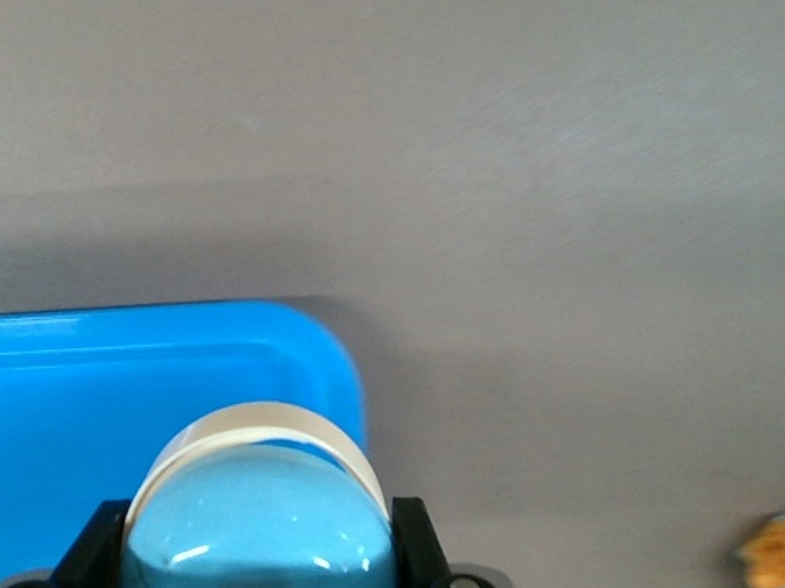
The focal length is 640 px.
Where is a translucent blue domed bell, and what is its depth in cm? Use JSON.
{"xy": [260, 554], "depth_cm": 11.5}
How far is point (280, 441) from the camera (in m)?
0.139
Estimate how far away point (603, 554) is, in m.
0.246
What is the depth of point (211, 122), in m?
0.233
